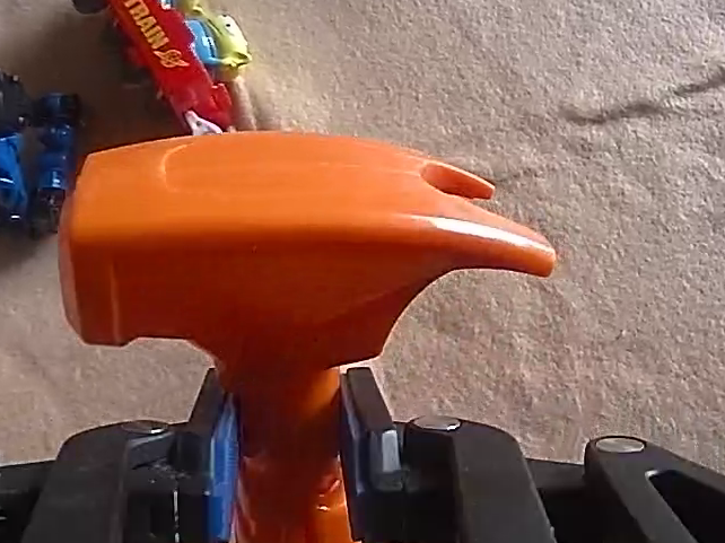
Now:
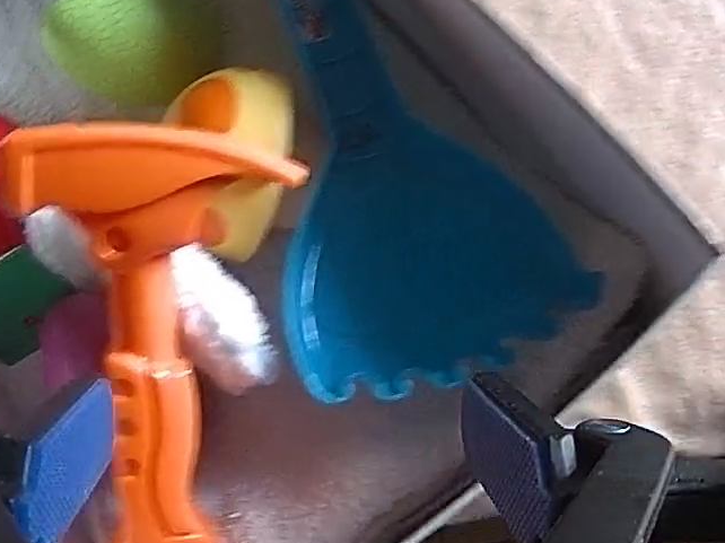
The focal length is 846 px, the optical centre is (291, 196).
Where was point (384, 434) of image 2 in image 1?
out of view
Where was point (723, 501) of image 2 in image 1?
on the gripper
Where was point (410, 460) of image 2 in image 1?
out of view
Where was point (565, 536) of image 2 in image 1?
on the gripper
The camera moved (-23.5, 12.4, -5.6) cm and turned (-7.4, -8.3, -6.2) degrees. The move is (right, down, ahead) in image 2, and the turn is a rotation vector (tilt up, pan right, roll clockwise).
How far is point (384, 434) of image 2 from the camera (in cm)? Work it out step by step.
Match in image 1: out of view, so can't triangulate
Depth ≈ 25.0 cm
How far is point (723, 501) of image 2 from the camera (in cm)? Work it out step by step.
Match in image 1: it moves with the camera, so can't triangulate
Depth ≈ 8.3 cm
